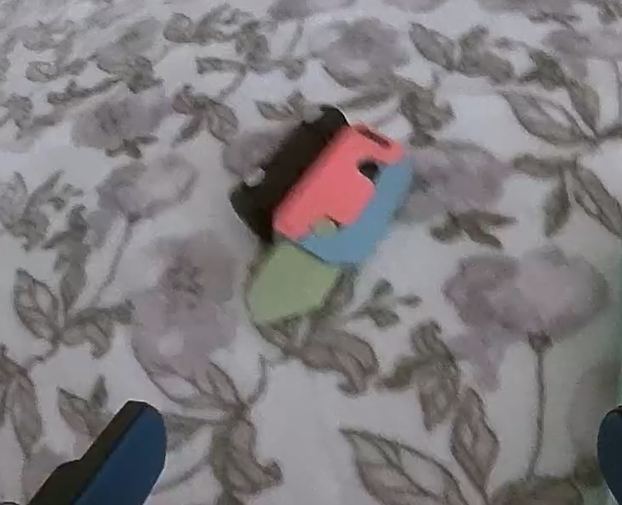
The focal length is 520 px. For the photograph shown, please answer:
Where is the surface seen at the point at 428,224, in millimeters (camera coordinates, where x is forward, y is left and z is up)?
(236, -54, 13)

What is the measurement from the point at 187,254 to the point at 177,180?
54 millimetres

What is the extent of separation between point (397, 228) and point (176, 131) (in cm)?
15.9

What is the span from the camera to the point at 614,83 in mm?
257

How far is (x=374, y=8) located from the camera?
0.35m

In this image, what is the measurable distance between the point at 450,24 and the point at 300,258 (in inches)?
8.29

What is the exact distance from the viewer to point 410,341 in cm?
20.8

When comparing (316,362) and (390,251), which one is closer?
(316,362)

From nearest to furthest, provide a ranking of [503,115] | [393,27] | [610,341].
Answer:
1. [610,341]
2. [503,115]
3. [393,27]

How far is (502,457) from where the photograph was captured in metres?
0.17

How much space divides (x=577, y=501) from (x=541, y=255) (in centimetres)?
10.8

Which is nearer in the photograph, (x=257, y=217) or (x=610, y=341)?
(x=610, y=341)

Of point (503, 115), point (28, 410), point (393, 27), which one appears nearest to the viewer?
point (28, 410)

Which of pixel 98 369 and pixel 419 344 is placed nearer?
pixel 419 344

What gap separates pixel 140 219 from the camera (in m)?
0.28

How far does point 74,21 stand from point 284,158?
0.38m

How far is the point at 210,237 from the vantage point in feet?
0.85

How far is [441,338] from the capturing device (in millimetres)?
205

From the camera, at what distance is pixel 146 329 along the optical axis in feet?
0.78

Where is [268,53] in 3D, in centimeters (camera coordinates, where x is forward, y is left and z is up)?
(34.0, 3.2, 13.6)

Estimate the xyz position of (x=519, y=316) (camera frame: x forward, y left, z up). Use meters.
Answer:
(0.202, -0.086, -0.027)

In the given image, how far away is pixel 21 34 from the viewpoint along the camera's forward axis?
49.2 centimetres

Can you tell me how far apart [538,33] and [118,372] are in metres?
0.32
